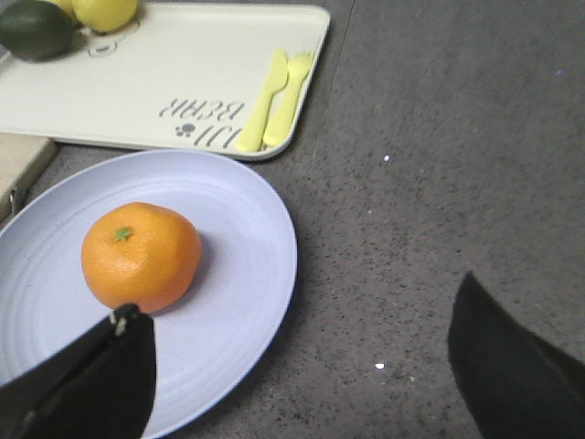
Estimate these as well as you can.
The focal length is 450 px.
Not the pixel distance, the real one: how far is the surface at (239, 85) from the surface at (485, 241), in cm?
28.3 cm

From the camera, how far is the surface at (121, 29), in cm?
57.2 cm

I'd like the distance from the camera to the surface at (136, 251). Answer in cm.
27.5 cm

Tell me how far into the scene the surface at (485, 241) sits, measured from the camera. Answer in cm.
32.2 cm

